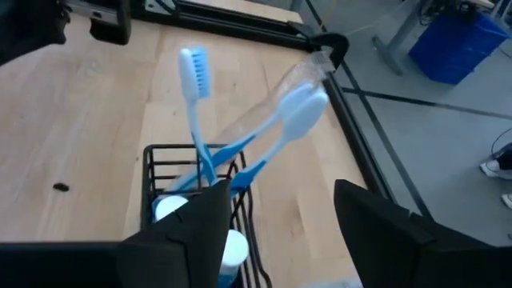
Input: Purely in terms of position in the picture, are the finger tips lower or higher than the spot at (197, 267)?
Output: higher
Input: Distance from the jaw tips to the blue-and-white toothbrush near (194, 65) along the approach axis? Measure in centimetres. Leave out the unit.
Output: 5.0
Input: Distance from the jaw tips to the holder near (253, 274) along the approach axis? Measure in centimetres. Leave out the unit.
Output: 8.7
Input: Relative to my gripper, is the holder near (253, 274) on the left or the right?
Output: left
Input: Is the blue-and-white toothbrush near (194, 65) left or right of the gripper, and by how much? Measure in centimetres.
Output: left by 4.5
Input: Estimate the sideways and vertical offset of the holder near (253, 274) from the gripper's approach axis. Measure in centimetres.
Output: left by 1.5 / down by 14.3
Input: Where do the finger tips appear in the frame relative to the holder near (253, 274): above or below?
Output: above
